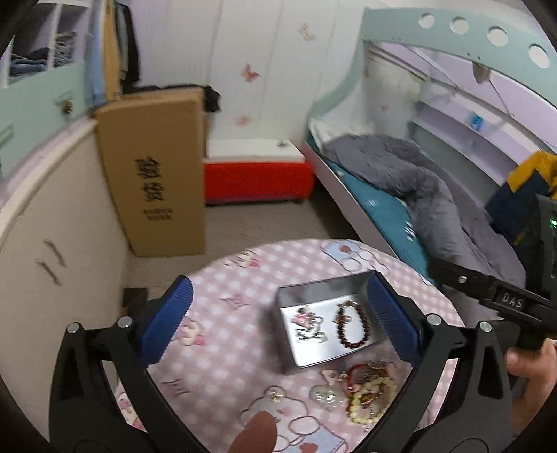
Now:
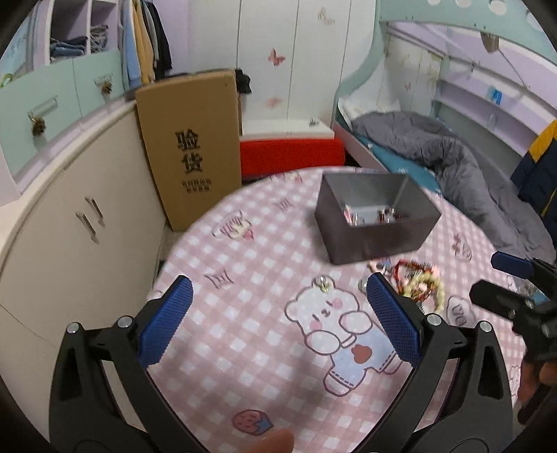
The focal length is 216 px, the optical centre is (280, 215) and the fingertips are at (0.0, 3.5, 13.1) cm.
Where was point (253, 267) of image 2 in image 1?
[206, 379]
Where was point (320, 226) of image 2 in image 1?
[274, 330]
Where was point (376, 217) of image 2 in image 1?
[336, 312]
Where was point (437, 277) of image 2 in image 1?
[391, 378]
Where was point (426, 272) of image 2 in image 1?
[380, 374]
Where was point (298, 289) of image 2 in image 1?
[250, 401]
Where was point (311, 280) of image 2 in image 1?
[263, 391]
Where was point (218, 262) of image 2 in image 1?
[172, 371]
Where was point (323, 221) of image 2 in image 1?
[276, 327]
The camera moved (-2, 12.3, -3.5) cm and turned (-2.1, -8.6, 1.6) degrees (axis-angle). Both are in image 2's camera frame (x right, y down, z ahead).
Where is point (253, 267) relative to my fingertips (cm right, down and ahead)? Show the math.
In image 1: (206, 379)
Lens distortion: too large to triangulate
Depth by eye ≈ 23.5 cm
Right of the camera ≈ -3.0 cm
Down from the camera ≈ 5.8 cm
Offset = (right, down, depth) - fingertips = (-3.0, 5.8, 23.5) - (0.0, 3.5, 13.1) = (-3.0, 2.3, 10.4) cm
Between the fingers? no
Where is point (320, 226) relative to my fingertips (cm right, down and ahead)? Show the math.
In image 1: (274, 330)
Lens distortion: too large to triangulate
Depth by eye ≈ 27.7 cm
Right of the camera = (x - centre x) * depth / focal length = (320 - 280) * 27.7 / 216 = 5.1 cm
Down from the camera = (y - centre y) * depth / focal length = (226 - 215) * 27.7 / 216 = 1.4 cm
Offset = (right, down, depth) - fingertips = (5.1, 1.4, 27.7) - (0.0, 3.5, 13.1) = (5.1, -2.1, 14.6) cm
Between the fingers? no
